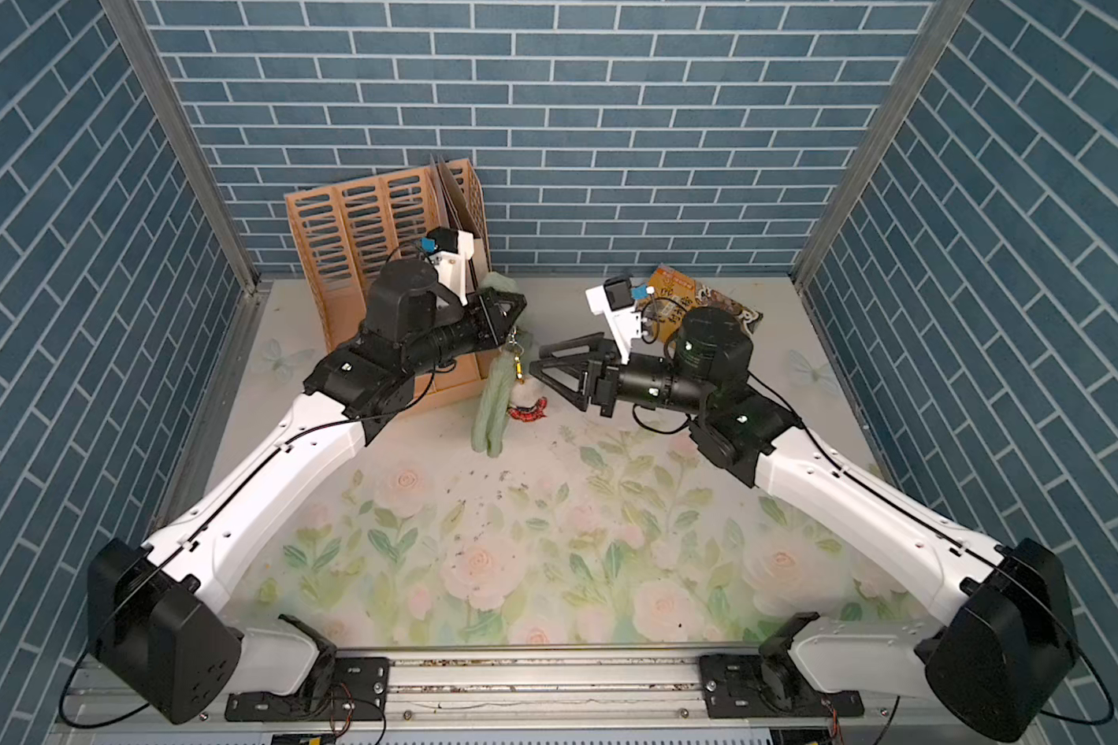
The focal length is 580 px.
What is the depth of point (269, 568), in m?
0.854
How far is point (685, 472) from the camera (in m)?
0.954
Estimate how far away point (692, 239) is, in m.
1.192
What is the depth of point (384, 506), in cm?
91.2
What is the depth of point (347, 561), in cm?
86.0
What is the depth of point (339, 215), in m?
1.020
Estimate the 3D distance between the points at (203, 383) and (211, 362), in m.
0.049
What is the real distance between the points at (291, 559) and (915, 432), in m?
1.004
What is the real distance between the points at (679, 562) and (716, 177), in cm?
68.1
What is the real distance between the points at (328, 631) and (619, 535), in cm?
44.0
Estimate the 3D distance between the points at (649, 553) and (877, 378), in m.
0.536
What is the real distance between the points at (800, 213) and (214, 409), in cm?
117.4
